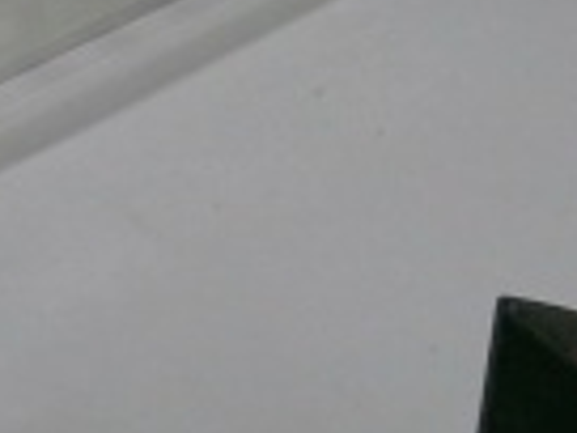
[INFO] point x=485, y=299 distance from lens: 0.21 metres
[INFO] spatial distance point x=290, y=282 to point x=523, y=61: 0.11 metres
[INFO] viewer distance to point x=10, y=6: 0.24 metres
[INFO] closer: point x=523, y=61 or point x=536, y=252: Point x=536, y=252
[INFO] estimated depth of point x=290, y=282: 0.21 metres
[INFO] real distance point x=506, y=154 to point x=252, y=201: 0.07 metres
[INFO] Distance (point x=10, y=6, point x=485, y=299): 0.14 metres
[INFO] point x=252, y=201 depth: 0.23 metres
